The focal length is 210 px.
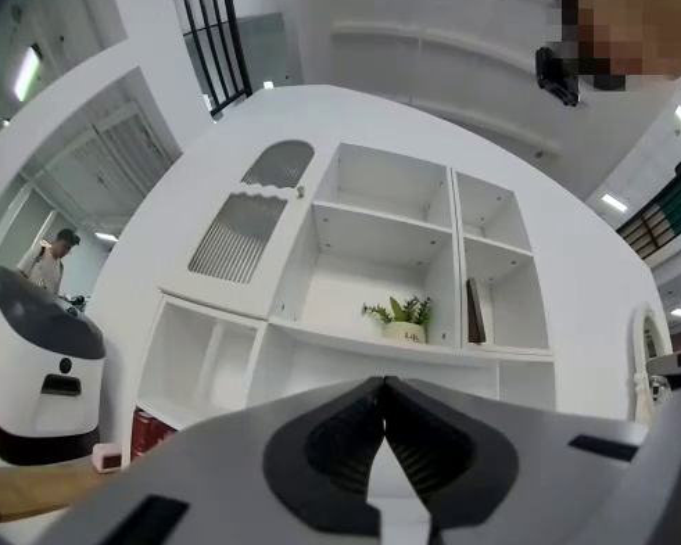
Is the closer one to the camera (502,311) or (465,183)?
(502,311)

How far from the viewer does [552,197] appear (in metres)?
0.91

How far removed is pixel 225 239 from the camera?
0.49 meters

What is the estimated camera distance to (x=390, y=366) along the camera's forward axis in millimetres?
613

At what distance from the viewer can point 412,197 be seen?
0.80 meters

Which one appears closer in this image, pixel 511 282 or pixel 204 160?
pixel 511 282

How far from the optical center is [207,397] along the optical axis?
549 mm

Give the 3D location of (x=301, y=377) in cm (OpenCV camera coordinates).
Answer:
(-13.0, 33.0, 62.2)

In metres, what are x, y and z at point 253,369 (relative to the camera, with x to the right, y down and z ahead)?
(-0.165, 0.175, 0.360)

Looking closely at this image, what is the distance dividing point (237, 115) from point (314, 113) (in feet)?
2.37

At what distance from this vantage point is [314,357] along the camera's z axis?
64.8 centimetres

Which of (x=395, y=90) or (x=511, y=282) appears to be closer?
(x=511, y=282)

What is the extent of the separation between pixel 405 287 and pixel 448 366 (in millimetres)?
306

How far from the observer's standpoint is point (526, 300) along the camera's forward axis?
470mm

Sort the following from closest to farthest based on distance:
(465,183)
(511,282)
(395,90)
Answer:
(511,282), (465,183), (395,90)

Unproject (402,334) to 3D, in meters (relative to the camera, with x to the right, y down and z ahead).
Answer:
(0.162, 0.167, 0.522)

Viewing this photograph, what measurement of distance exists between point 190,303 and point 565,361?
48.53 inches

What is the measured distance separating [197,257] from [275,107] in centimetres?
178.7

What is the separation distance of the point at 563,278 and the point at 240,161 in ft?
4.66

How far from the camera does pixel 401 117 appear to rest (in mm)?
1361

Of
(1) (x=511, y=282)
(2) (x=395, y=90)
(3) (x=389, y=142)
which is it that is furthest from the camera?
(2) (x=395, y=90)

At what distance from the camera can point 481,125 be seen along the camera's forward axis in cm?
308.5

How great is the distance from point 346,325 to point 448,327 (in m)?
0.31
